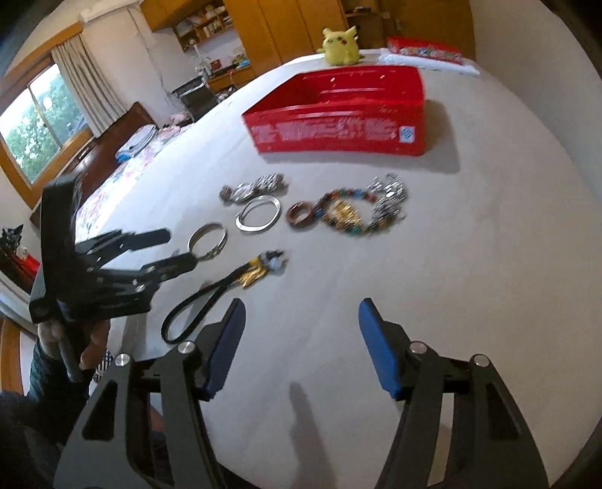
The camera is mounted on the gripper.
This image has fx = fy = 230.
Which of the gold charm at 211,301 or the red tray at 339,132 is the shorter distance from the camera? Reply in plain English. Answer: It's the gold charm.
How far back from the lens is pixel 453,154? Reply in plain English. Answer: Somewhere near 0.224 m.
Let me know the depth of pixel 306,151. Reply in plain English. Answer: Pixel 306,151 sits about 0.297 m away.
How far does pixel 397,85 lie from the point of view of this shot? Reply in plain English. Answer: I'd estimate 0.333 m.
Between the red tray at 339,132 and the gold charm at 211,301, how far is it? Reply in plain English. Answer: That's roughly 0.234 m.
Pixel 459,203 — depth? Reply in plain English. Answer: I'd estimate 0.184 m.
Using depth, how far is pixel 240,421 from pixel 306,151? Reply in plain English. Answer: Approximately 0.311 m.
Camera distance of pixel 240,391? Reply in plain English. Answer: That's 0.141 m.
